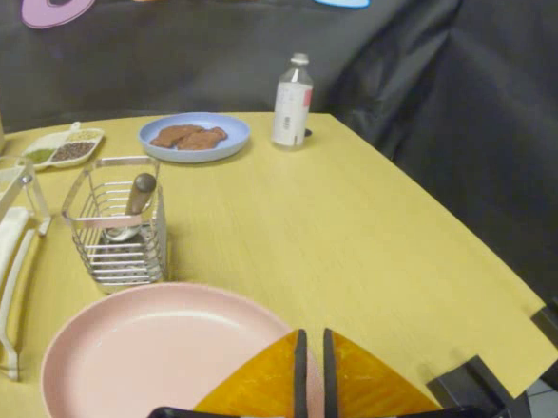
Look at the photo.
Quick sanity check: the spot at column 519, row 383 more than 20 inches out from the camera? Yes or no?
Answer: No
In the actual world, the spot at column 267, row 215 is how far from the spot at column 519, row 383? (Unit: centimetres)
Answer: About 37.8 centimetres
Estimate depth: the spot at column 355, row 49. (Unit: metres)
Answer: About 0.758 metres
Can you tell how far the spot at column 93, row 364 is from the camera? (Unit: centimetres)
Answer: About 17.2 centimetres
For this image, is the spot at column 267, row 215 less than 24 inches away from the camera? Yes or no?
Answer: Yes
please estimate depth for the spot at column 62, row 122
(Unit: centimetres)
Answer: About 69.5 centimetres
